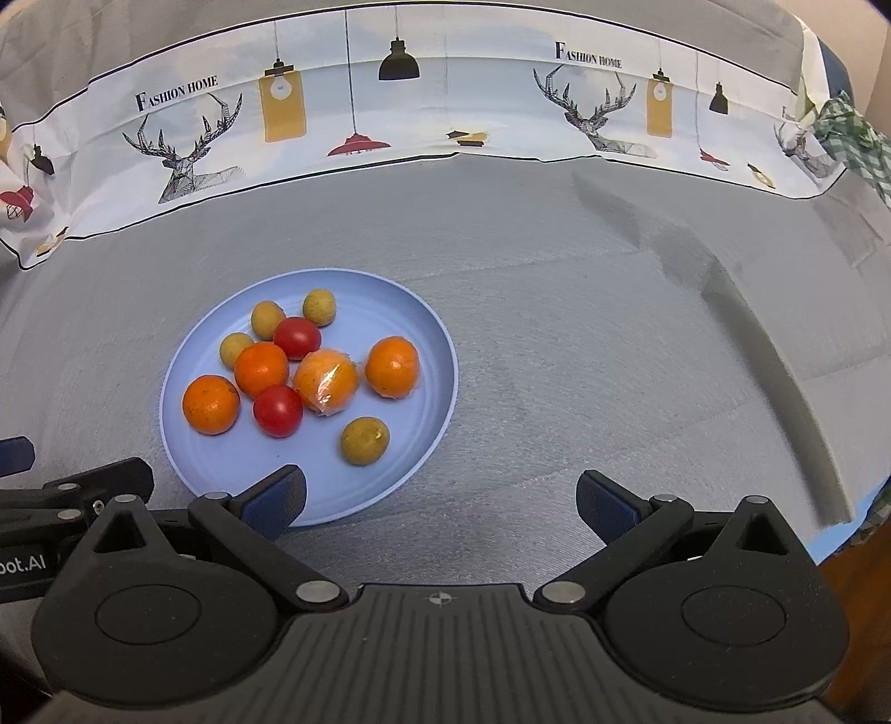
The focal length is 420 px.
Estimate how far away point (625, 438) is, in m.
0.262
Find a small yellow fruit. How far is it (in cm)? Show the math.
Location: (320, 307)
Endpoints: (319, 289), (319, 326)
Size in pixels = 326 − 289 = 37 px
Physical size ≈ 2.7 cm
Distance = focal length × physical size / size in pixels = 420 × 2.7 / 37 = 30.6 cm
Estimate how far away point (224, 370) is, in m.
0.275
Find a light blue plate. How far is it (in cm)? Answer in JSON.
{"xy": [376, 307], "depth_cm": 30.8}
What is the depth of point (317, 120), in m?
0.502
